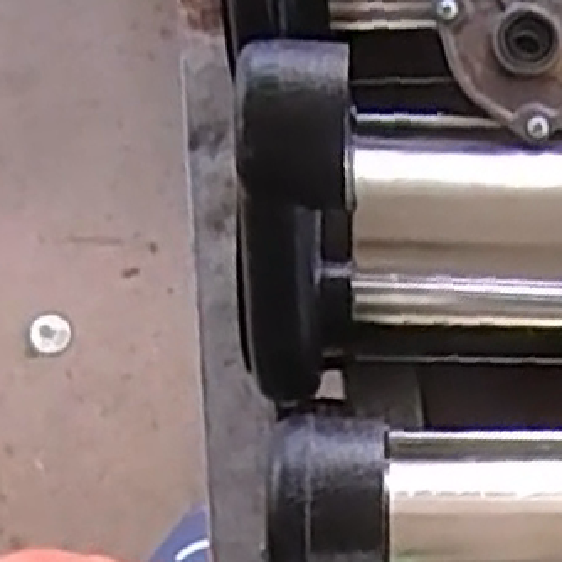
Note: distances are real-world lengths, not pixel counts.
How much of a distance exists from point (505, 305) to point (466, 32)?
108 millimetres

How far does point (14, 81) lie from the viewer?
151.0 cm

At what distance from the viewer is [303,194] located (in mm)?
396

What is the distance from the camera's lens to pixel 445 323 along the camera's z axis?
45.6cm

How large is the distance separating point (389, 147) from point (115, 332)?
0.961m

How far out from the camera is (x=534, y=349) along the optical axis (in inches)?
19.03

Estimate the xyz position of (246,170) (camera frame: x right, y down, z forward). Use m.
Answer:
(-0.011, -0.035, 0.381)

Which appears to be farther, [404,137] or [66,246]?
[66,246]

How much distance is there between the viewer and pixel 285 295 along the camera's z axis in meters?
0.412

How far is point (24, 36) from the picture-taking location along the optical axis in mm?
1514

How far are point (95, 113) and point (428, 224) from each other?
1064 millimetres

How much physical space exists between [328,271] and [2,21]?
3.957 ft

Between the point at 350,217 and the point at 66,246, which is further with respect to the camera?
the point at 66,246

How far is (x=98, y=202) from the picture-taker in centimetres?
142.8

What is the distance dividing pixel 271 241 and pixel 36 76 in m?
1.169

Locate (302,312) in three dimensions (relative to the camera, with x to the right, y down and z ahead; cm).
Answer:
(0.8, 1.1, 41.9)

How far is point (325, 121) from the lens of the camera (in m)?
0.379

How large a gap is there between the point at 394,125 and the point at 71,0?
113.7 cm

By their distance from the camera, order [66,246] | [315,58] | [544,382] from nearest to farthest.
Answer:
1. [315,58]
2. [544,382]
3. [66,246]

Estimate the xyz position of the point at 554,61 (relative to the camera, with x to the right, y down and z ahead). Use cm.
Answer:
(10.5, -8.5, 44.3)

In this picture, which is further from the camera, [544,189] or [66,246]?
[66,246]

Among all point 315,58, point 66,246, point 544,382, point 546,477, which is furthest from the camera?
point 66,246

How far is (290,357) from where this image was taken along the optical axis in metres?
0.424
